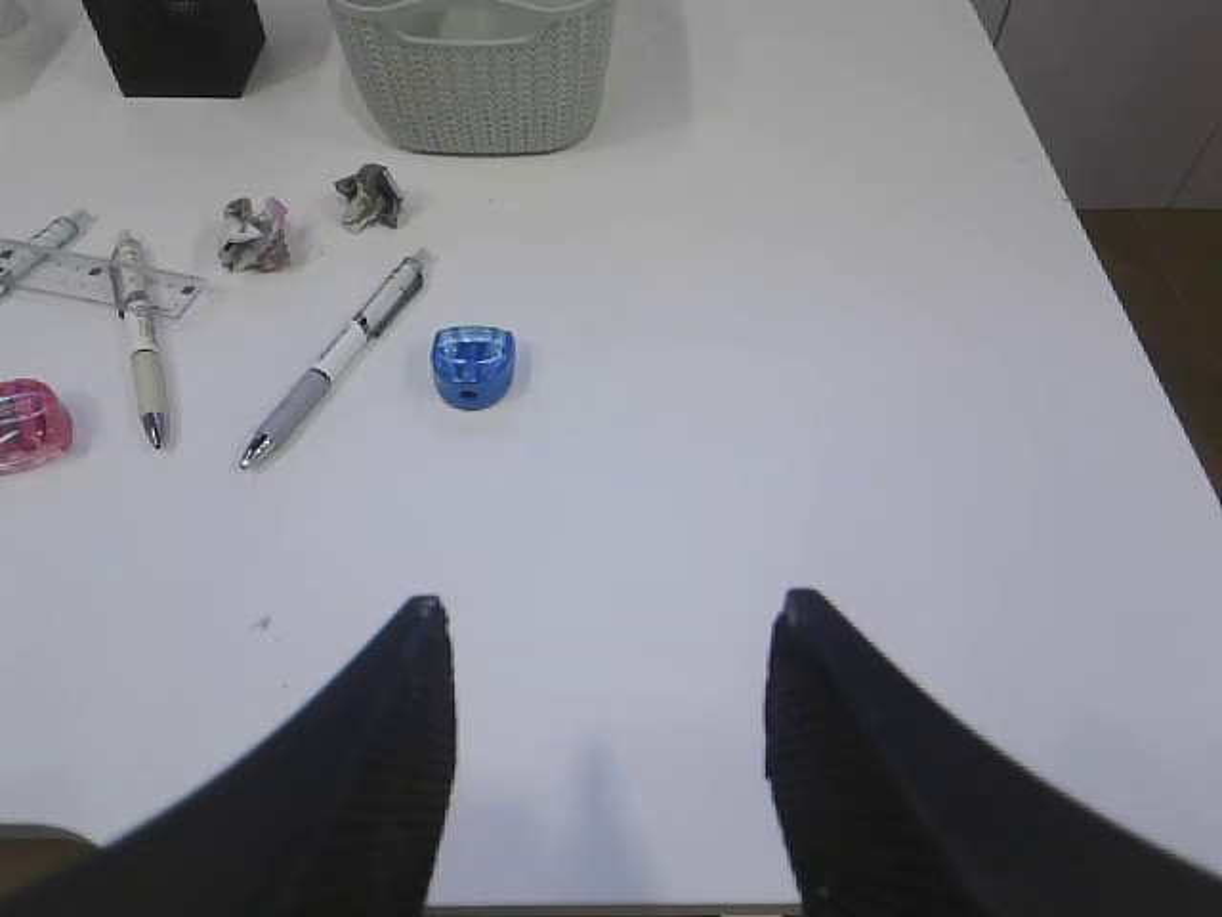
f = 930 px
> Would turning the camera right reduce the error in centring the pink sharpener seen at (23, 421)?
No.
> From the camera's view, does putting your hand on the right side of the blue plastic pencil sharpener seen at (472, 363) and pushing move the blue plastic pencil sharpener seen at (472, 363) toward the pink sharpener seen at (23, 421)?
Yes.
